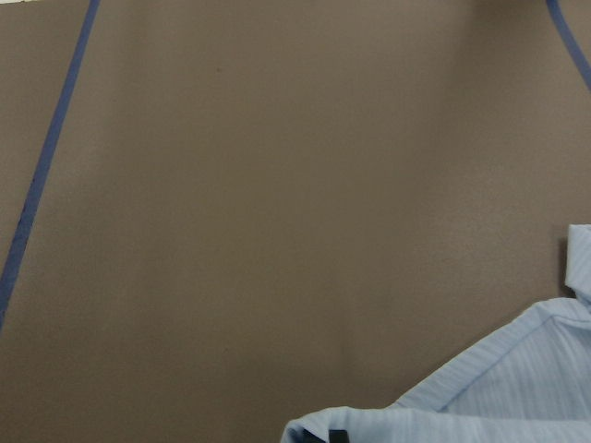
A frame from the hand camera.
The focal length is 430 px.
Query: Depth estimate for the spot at pixel (391, 45), please. Answer in mm. A rough figure will do. Just the number.
Result: 345
Query: Depth estimate for the spot at pixel (65, 409), please. Answer in mm. A rough figure will do. Just the number.
Result: 222
Query: Depth estimate for the spot at pixel (423, 164), please. Answer in mm. A rough figure will do. Just the number.
Result: 286
Query: Depth estimate for the spot at pixel (344, 341), please. Answer in mm. A rough figure will do. Just the number.
Result: 231
Query: Depth estimate for the spot at pixel (437, 129), please. Answer in mm. A rough figure will do. Just the number.
Result: 300
Query: Depth estimate for the spot at pixel (440, 260), please. Answer in mm. A rough figure will do. Just the number.
Result: 252
Query: How far away from the viewer does the spot at pixel (157, 287) sit? Answer in mm. A rough figure will do. Just the number.
Result: 253
Query: Using depth, how far is the spot at pixel (344, 341) from the spot at pixel (65, 409)? Answer in mm. A rough figure will do. Just the number.
Result: 150
